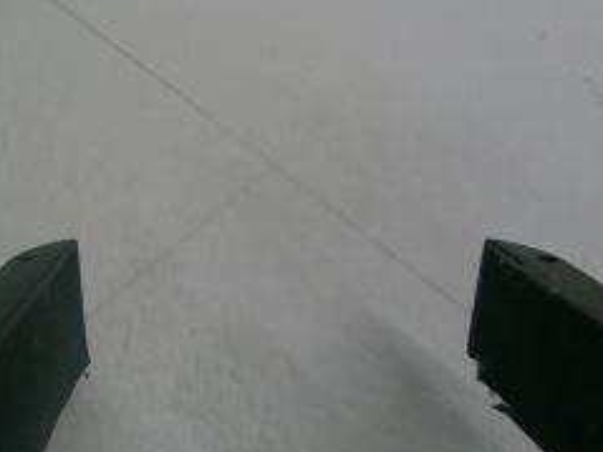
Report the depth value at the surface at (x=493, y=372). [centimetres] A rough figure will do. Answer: 9 cm
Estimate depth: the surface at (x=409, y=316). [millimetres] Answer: 135 mm
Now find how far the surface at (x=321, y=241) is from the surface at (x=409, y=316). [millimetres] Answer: 29 mm
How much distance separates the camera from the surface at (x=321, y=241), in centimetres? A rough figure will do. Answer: 15 cm
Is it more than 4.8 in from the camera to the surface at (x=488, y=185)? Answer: yes
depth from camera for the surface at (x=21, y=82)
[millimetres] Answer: 171 mm
